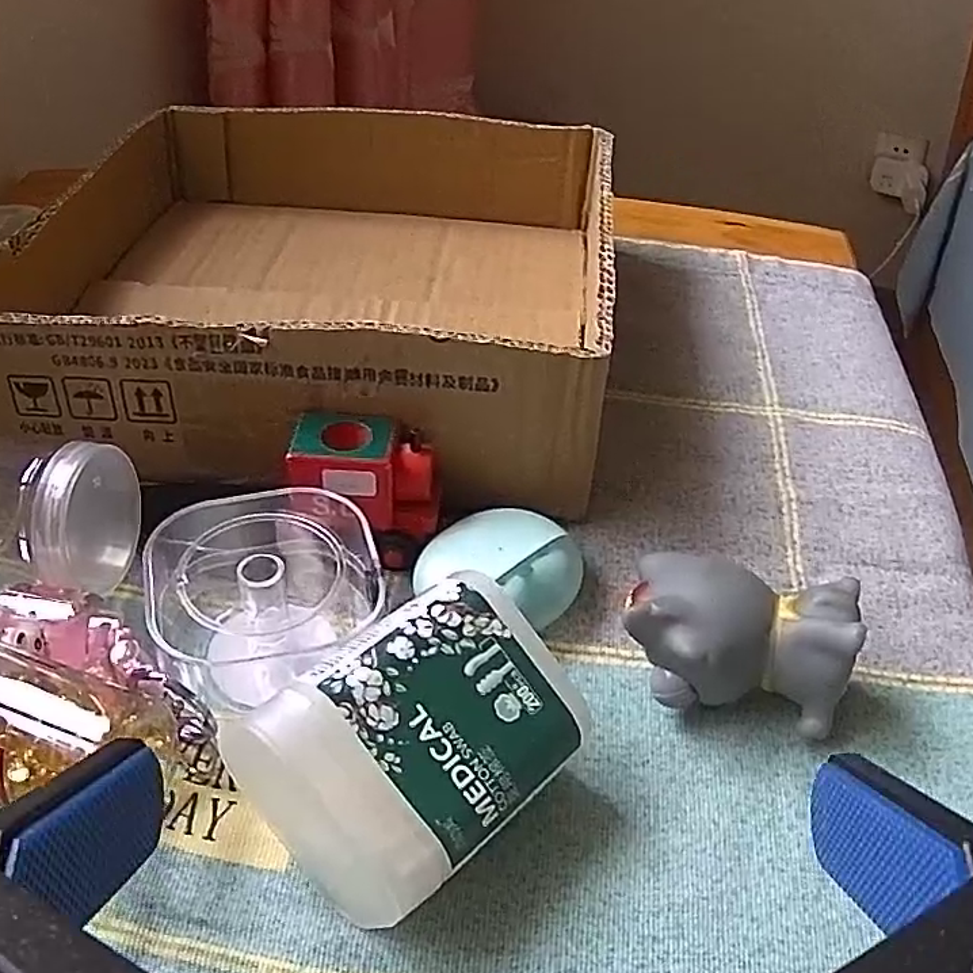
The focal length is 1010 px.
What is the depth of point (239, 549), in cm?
31.1
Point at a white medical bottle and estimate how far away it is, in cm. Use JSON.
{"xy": [392, 756], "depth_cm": 24.4}
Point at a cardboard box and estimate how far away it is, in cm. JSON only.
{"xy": [241, 267], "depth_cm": 49.6}
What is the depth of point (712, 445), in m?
0.43
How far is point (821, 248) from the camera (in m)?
0.59
